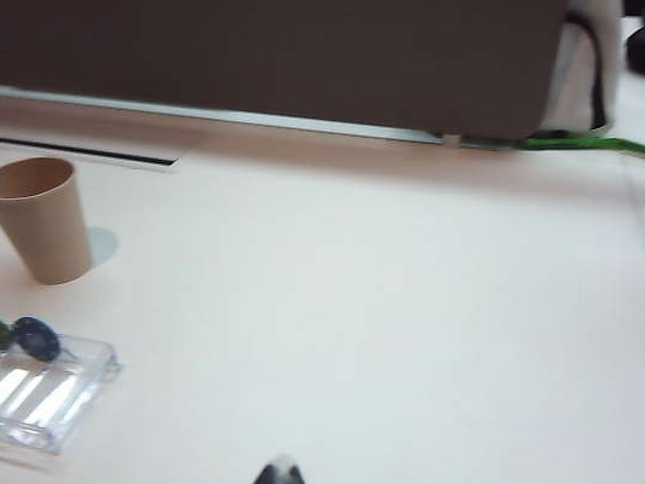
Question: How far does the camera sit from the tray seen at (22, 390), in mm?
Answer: I'd estimate 396 mm.

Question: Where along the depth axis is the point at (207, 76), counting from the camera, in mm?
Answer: Looks like 718 mm.

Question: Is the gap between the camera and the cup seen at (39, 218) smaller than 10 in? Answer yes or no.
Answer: No

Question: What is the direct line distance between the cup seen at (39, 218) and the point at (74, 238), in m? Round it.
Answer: ~0.04 m

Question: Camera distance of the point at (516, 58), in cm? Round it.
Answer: The point at (516, 58) sits about 59 cm away.

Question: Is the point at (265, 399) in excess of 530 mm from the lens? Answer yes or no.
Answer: No

